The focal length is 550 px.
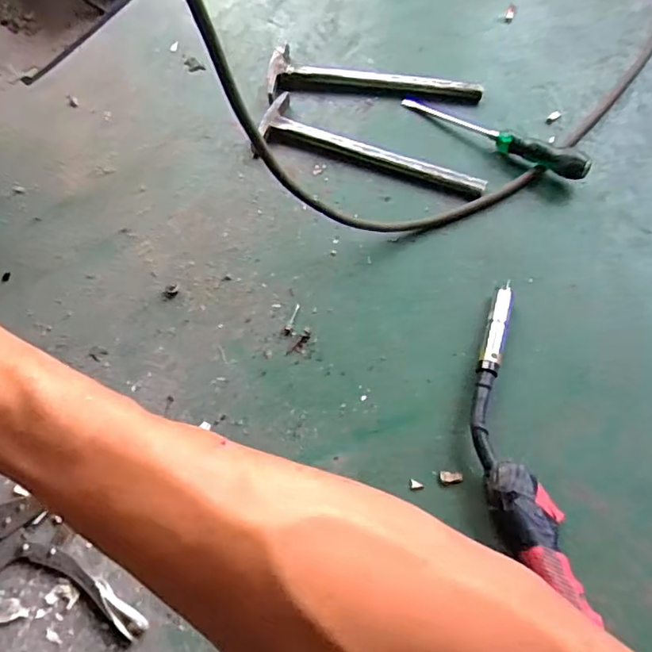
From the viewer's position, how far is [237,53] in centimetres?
86.2

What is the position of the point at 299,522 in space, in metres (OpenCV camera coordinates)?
(-0.009, 0.068, 0.192)

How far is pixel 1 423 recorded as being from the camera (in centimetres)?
19.1

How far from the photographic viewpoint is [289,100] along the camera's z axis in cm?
80.2

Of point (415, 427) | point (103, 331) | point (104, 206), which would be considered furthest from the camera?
point (104, 206)

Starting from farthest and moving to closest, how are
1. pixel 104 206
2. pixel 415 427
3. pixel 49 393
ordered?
pixel 104 206 → pixel 415 427 → pixel 49 393

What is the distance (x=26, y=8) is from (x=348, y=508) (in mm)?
528

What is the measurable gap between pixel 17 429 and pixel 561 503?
1.723ft

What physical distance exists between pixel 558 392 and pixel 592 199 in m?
0.278

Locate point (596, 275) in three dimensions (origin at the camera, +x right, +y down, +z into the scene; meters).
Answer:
(0.331, -0.062, 0.677)

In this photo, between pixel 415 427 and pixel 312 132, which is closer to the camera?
pixel 415 427

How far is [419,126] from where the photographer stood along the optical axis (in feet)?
2.588

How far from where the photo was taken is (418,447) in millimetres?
583

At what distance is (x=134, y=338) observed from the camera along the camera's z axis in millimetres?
657

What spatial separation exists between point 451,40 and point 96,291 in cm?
66.2

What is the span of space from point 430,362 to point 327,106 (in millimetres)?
415

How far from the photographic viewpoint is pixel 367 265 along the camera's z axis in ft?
2.263

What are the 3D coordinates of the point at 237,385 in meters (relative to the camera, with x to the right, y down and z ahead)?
(-0.100, 0.068, 0.622)

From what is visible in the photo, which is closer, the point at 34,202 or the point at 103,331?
the point at 103,331

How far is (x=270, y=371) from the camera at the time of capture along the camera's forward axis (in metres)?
0.631

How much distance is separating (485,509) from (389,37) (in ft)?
2.377

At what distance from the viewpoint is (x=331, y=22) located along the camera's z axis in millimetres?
887

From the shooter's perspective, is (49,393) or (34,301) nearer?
(49,393)
